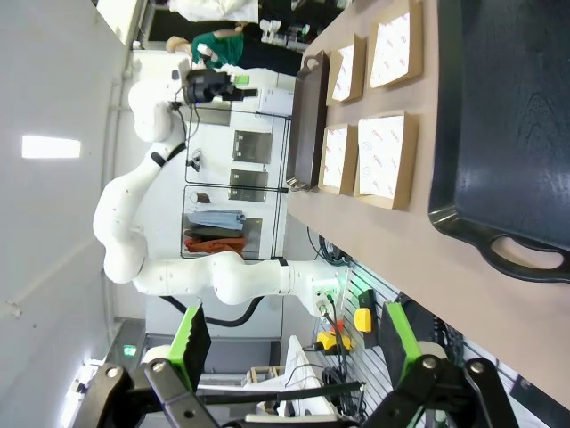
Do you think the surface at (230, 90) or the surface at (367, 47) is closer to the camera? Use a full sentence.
Between the surface at (230, 90) and the surface at (367, 47), the one closer to the camera is the surface at (367, 47).
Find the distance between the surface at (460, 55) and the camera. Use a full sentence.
The depth of the surface at (460, 55) is 12.7 in.
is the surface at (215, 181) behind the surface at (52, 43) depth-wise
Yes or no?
yes
